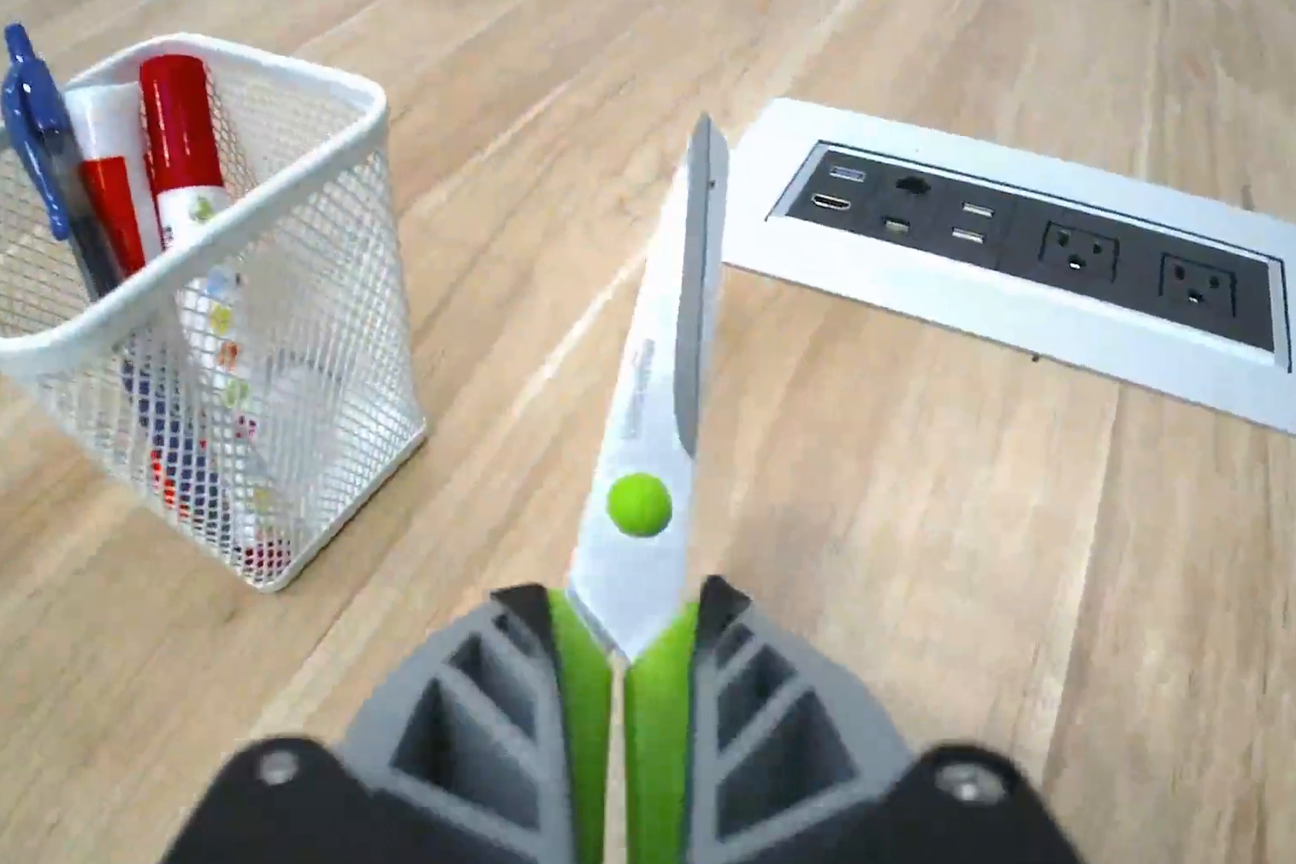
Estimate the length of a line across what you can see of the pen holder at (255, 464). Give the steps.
Physical span ≈ 9.4 cm
Edge pixels: (57, 422), (373, 84)
Span in pixels = √((373 − 57)² + (422 − 84)²) = 463 px
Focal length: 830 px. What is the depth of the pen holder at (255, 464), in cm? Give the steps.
Distance = focal length × physical span ÷ span in pixels = 830 × 9.4 ÷ 463 = 16.9 cm
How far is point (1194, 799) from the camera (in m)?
0.17
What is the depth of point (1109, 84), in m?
0.38
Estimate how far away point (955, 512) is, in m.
0.22
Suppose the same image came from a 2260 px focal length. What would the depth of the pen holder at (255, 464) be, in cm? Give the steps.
Distance = focal length × physical span ÷ span in pixels = 2260 × 9.4 ÷ 463 = 45.9 cm
